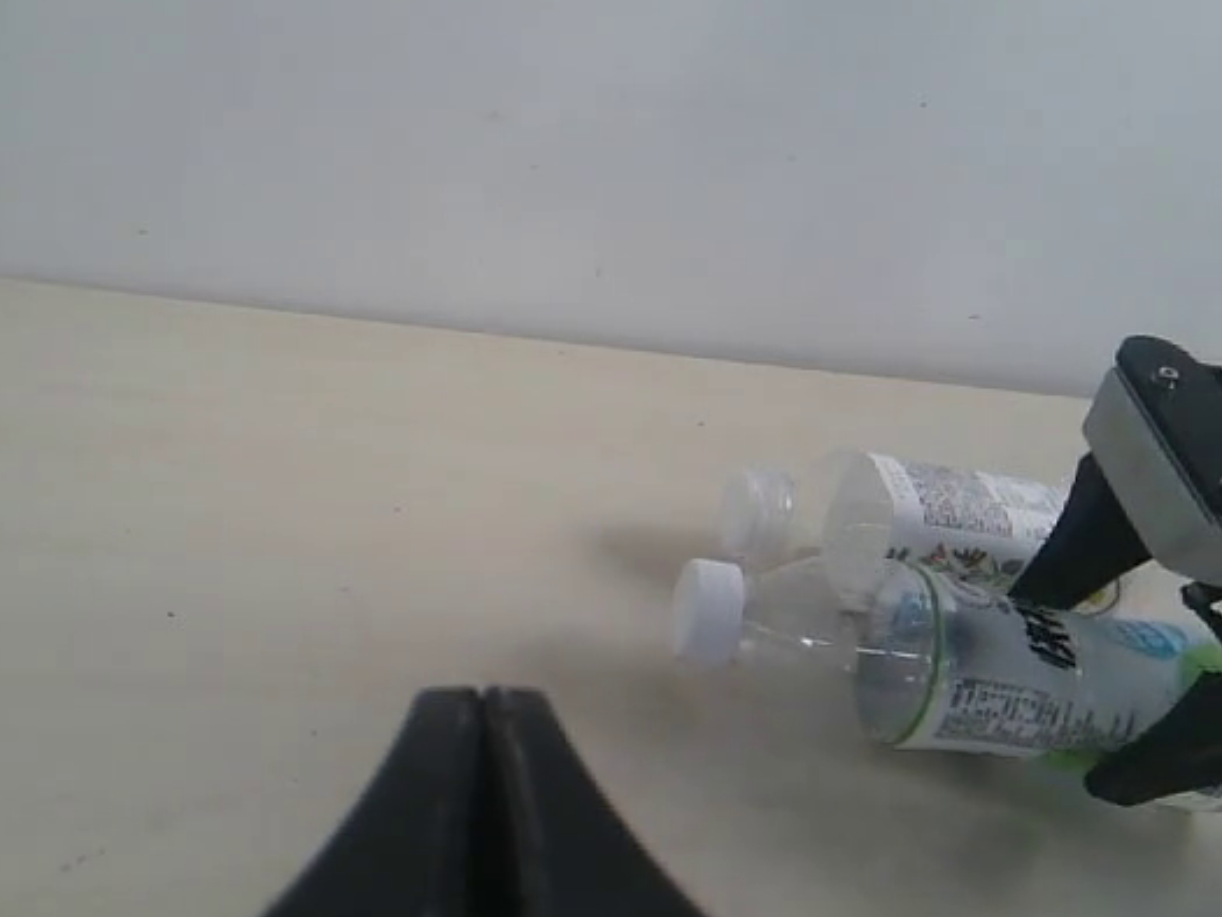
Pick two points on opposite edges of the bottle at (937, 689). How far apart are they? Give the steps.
Real size ≈ 6.4 cm
Opposite edges: (924, 749), (962, 583)
Size in the image = sqrt((962 - 924)^2 + (749 - 583)^2) = 170 px
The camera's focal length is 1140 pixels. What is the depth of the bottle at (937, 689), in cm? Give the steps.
Depth = focal length * real size / size in the image = 1140 * 6.4 / 170 = 42.9 cm
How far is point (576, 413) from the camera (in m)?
0.610
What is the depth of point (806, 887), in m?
0.390
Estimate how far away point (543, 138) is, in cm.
59.7
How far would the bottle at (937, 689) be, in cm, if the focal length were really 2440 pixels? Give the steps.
Depth = focal length * real size / size in the image = 2440 * 6.4 / 170 = 91.9 cm
